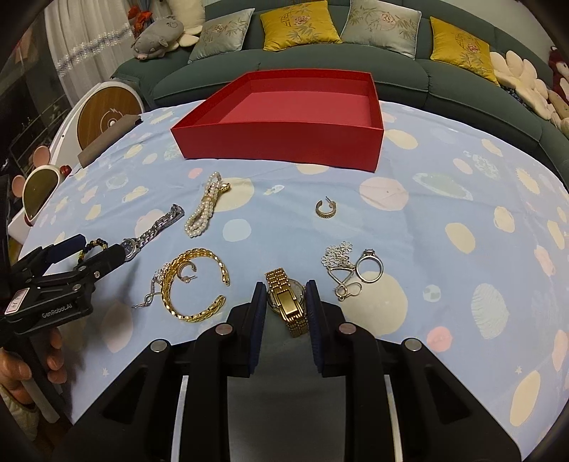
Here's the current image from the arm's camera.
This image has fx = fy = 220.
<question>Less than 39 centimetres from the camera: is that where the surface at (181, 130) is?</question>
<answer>Yes.</answer>
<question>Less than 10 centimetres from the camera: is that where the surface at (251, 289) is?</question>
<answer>No.</answer>
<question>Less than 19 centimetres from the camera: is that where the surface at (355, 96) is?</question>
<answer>No.</answer>
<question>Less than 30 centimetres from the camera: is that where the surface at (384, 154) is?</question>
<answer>Yes.</answer>
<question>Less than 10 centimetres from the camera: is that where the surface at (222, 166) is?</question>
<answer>No.</answer>
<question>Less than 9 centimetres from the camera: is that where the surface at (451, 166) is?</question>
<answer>No.</answer>
